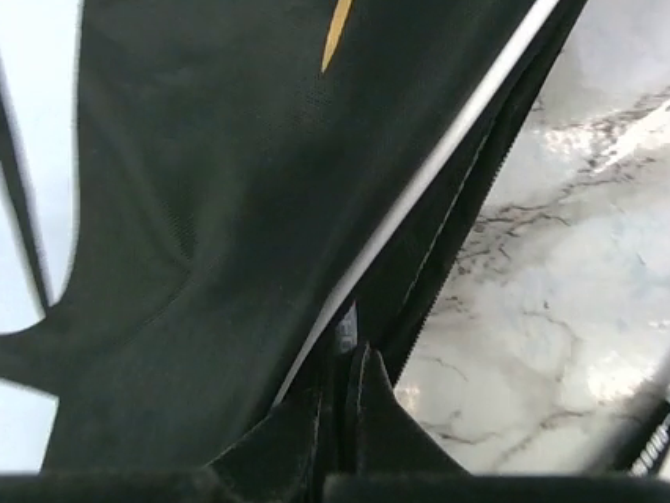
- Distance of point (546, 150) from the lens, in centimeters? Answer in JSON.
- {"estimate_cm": 21.4}
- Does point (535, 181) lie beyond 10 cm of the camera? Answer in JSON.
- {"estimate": true}
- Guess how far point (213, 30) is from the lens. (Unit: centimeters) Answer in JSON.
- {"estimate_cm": 20.5}
